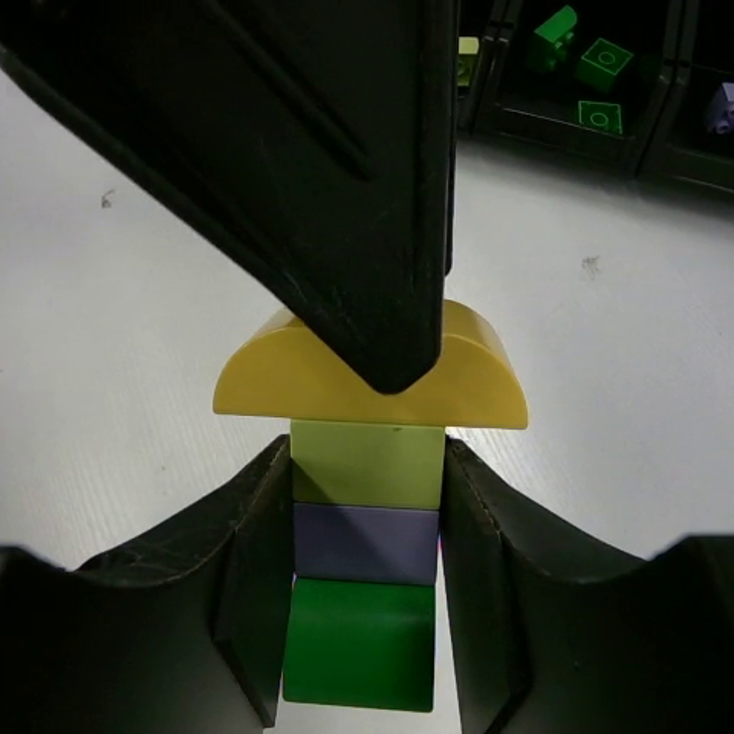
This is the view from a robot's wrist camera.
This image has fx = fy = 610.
How wide do my fingers need to spread to hold the green lego located at (598, 68)?
approx. 3.1 centimetres
Measure how far the lavender brick located at (344, 542) and the green lego located at (598, 68) are from each other.
approx. 47.4 centimetres
Camera-to-green lego located at (598, 68) range?
approx. 47.1 centimetres
What's the range from the camera to the green brick located at (361, 638)?
approx. 12.7 centimetres
